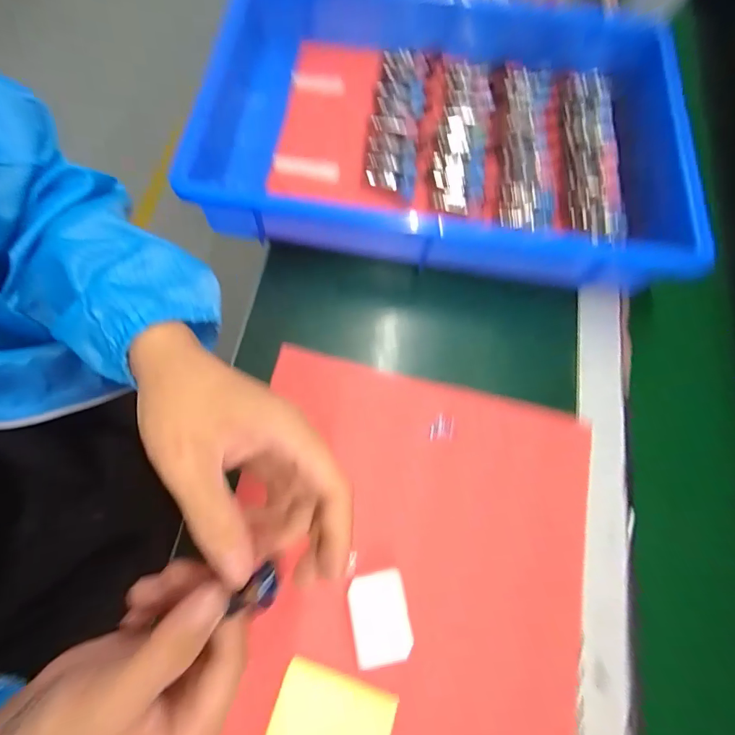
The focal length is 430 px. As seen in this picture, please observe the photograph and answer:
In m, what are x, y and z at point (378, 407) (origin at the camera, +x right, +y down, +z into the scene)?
(0.008, 0.032, 0.369)

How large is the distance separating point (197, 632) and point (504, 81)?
20.99 inches

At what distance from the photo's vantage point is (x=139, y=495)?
1.314 feet

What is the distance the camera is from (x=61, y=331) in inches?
9.86

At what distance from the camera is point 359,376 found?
36.7 cm

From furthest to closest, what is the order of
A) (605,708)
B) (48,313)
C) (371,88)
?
(371,88)
(605,708)
(48,313)

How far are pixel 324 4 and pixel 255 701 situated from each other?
61.2 cm

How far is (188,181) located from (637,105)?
17.49 inches

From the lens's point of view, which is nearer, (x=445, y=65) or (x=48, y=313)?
(x=48, y=313)

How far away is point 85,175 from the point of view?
11.12 inches

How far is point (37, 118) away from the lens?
26.4 cm

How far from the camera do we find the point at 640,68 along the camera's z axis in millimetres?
437

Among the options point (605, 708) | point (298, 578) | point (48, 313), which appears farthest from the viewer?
point (605, 708)

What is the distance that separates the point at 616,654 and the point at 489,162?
419mm

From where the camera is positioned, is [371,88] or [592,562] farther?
[371,88]

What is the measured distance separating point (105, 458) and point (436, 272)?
36.3 cm

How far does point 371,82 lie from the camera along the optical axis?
1.438 ft

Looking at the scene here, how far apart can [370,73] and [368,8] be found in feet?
0.215

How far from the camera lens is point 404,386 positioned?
369 millimetres

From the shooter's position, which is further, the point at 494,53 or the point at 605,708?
the point at 494,53

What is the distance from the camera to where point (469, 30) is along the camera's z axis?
44.1 centimetres

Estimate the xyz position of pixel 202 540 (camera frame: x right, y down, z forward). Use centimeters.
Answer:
(-7.4, 7.6, 19.1)

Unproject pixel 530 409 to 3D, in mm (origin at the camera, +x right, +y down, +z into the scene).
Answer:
(132, 32, 368)
